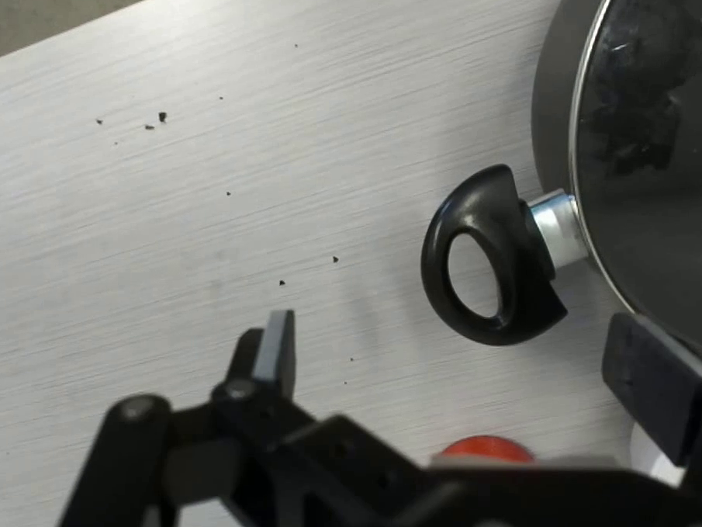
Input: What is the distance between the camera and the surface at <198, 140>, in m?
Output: Roughly 0.356 meters.
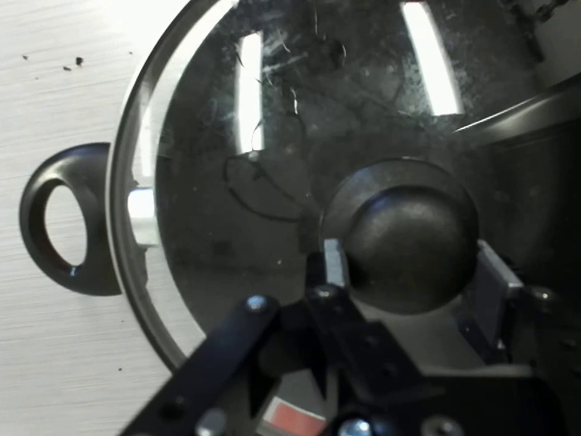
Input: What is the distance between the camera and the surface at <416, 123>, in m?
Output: Roughly 0.193 meters.
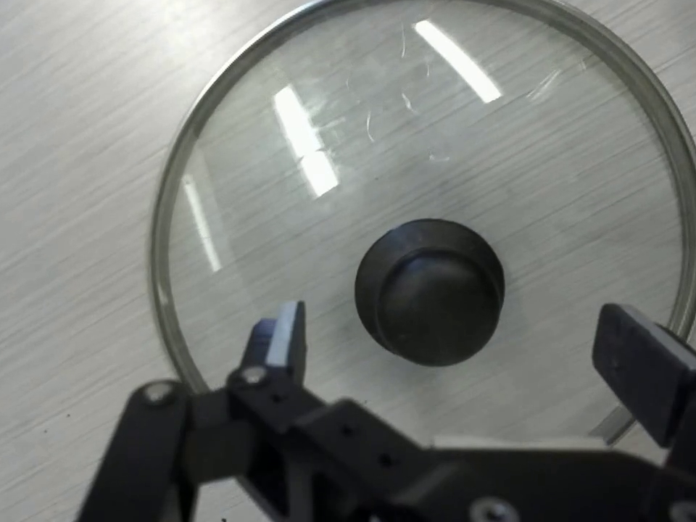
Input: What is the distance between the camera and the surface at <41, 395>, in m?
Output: Roughly 0.277 meters.
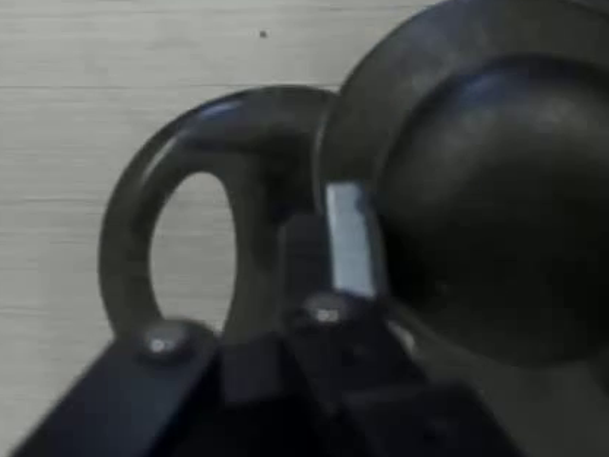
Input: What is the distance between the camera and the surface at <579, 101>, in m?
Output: Roughly 0.151 meters.
